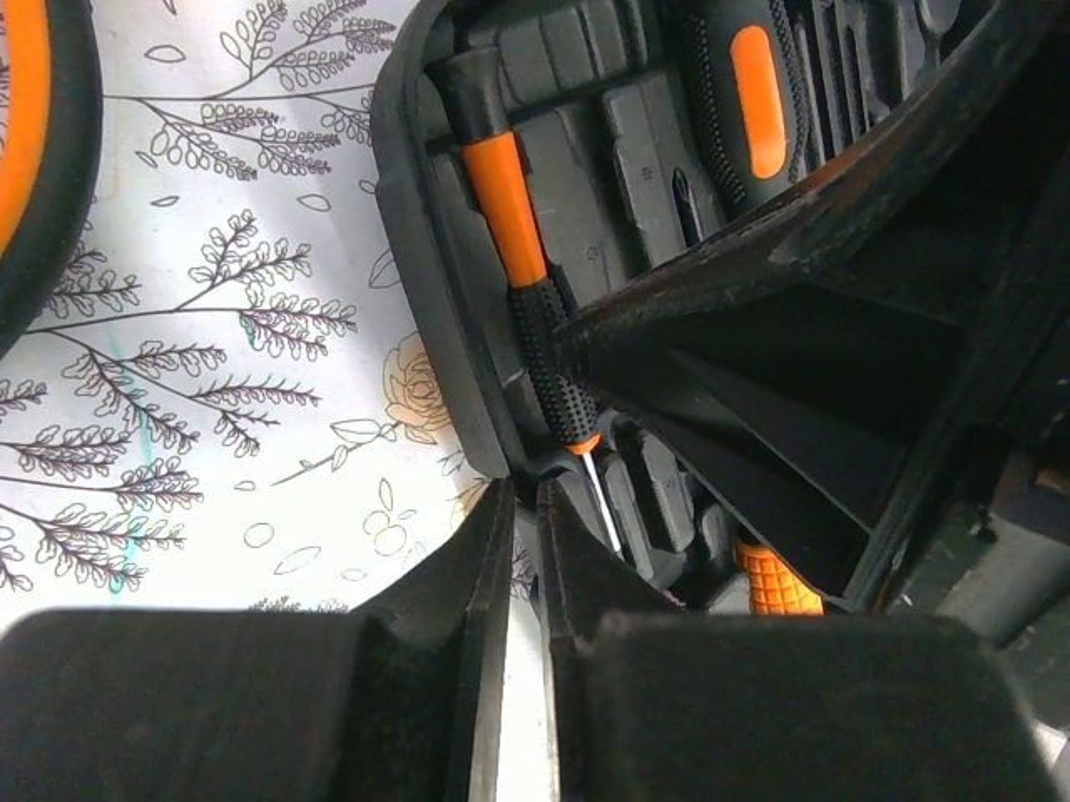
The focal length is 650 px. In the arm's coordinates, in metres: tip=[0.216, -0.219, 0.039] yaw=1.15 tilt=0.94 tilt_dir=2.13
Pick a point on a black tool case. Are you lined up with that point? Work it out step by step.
Black tool case: pixel (632, 179)
Where the gripper would land if lowered vertically: (523, 490)
Offset right in the image ≈ 0.035 m
Offset up in the image ≈ 0.074 m
Image right, in the arm's axes = (cos(yaw), sin(yaw)) = (cos(1.15), sin(1.15)) = (0.408, 0.913)
Image up, in the arm's axes = (-sin(yaw), cos(yaw)) = (-0.913, 0.408)
Move = offset right · image right + offset up · image up = 0.035 · (0.408, 0.913) + 0.074 · (-0.913, 0.408) = (-0.053, 0.062) m
New position = tip + move = (0.216, -0.219) + (-0.053, 0.062) = (0.163, -0.157) m
Distance to move = √((-0.053)² + 0.062²) = 0.082 m
Lined up (within 0.02 m)? 0.082 ≥ 0.02, so no
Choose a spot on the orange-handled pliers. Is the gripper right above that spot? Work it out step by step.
Orange-handled pliers: pixel (50, 157)
Where the gripper would land if lowered vertically: (523, 490)
Offset right in the image ≈ -0.082 m
Offset up in the image ≈ 0.064 m
Image right, in the arm's axes = (cos(yaw), sin(yaw)) = (cos(1.15), sin(1.15)) = (0.408, 0.913)
Image up, in the arm's axes = (-sin(yaw), cos(yaw)) = (-0.913, 0.408)
Move = offset right · image right + offset up · image up = -0.082 · (0.408, 0.913) + 0.064 · (-0.913, 0.408) = (-0.092, -0.049) m
New position = tip + move = (0.216, -0.219) + (-0.092, -0.049) = (0.124, -0.268) m
Distance to move = √((-0.092)² + (-0.049)²) = 0.104 m
Lined up (within 0.02 m)? 0.104 ≥ 0.02, so no
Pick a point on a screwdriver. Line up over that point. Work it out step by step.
Screwdriver: pixel (465, 76)
Where the gripper would land if lowered vertically: (523, 490)
Offset right in the image ≈ -0.016 m
Offset up in the image ≈ 0.086 m
Image right, in the arm's axes = (cos(yaw), sin(yaw)) = (cos(1.15), sin(1.15)) = (0.408, 0.913)
Image up, in the arm's axes = (-sin(yaw), cos(yaw)) = (-0.913, 0.408)
Move = offset right · image right + offset up · image up = -0.016 · (0.408, 0.913) + 0.086 · (-0.913, 0.408) = (-0.085, 0.020) m
New position = tip + move = (0.216, -0.219) + (-0.085, 0.020) = (0.131, -0.199) m
Distance to move = √((-0.085)² + 0.020²) = 0.087 m
Already lined up (within 0.02 m)? 0.087 ≥ 0.02, so no
